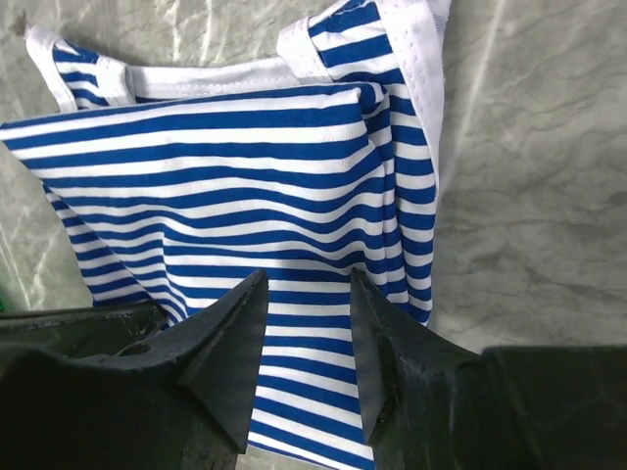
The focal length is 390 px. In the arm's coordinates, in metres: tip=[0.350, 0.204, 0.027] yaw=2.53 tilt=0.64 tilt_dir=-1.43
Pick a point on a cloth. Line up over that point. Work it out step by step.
Cloth: pixel (295, 171)
Where the gripper would land: (309, 278)
Error right in the picture: about 0.002 m
Error up in the picture: about 0.046 m
Picture right, in the arm's axes = (cos(yaw), sin(yaw)) = (cos(2.53), sin(2.53)) = (-0.819, 0.574)
Picture up, in the arm's axes = (-sin(yaw), cos(yaw)) = (-0.574, -0.819)
Move = error right * picture right + error up * picture up = 0.002 * (-0.819, 0.574) + 0.046 * (-0.574, -0.819) = (-0.028, -0.037) m
New position = tip + move = (0.350, 0.204) + (-0.028, -0.037) = (0.322, 0.167) m
Length of the move = sqrt((-0.028)^2 + (-0.037)^2) = 0.046 m
Lined up before the move (within 0.02 m)? 0.046 >= 0.02, so no
